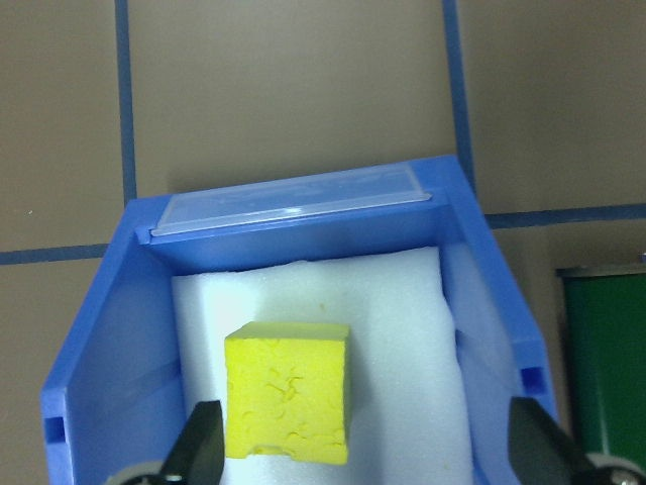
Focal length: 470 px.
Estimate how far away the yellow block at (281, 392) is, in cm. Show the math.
Real span ≈ 5.8 cm
Edge pixels: (227, 392), (345, 393)
Span in the image = √((345 − 227)² + (393 − 392)²) = 118 px
Distance = focal length × real span ÷ span in the image = 470 × 5.8 ÷ 118 = 23.1 cm
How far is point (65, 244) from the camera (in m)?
0.34
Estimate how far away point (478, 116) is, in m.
0.32
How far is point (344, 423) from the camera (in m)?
0.23
